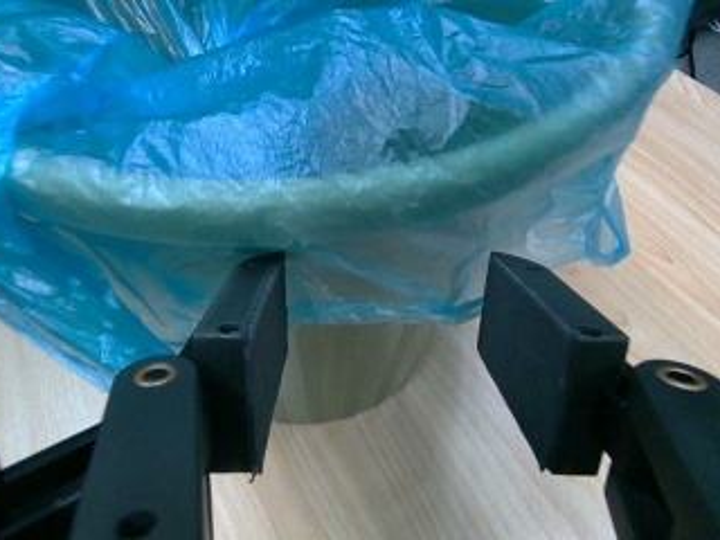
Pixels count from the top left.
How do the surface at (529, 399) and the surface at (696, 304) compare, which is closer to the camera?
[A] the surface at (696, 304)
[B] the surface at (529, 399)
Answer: B
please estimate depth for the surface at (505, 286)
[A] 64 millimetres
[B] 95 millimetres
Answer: B
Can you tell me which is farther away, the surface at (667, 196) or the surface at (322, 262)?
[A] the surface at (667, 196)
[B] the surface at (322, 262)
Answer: A
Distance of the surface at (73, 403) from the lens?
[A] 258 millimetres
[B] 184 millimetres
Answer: A
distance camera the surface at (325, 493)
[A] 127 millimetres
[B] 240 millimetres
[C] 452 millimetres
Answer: B
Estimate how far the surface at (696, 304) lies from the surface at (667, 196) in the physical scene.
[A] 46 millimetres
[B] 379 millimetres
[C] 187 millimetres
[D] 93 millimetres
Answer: D
